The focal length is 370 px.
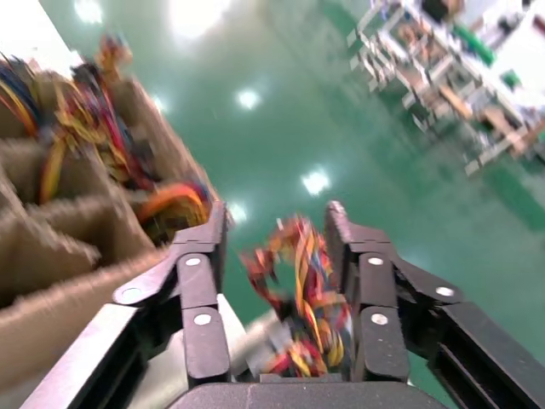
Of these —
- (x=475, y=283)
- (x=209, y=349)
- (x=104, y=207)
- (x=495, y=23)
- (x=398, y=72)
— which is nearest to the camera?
(x=209, y=349)

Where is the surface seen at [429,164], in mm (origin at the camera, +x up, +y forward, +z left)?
(403, 3799, -1562)

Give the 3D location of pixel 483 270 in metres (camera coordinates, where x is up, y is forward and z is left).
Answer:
(-0.551, 3.175, -1.750)

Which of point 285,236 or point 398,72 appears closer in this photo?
point 285,236

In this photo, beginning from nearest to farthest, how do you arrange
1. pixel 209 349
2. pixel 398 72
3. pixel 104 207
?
pixel 209 349
pixel 104 207
pixel 398 72

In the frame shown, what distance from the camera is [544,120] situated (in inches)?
133.40

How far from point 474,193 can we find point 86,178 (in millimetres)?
4178

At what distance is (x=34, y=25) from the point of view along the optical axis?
2.698ft

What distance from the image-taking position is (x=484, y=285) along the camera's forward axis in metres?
3.056

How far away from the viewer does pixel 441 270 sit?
2885 mm

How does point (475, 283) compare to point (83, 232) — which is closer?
point (83, 232)

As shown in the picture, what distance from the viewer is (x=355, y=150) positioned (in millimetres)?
3256

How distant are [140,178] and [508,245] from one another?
400.1 centimetres

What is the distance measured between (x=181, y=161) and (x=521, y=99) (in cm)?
394.5

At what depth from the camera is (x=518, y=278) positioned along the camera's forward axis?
11.089 feet

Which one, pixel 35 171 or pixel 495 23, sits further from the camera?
pixel 495 23

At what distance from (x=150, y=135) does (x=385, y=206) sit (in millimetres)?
2728

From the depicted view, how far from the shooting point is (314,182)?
272.7 centimetres

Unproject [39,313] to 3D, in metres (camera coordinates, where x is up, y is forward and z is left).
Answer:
(-0.086, 0.282, 0.185)

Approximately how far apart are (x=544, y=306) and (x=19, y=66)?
4.072 metres

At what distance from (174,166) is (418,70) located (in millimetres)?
4188

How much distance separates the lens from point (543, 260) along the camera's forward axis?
3.823m

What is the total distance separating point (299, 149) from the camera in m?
2.861
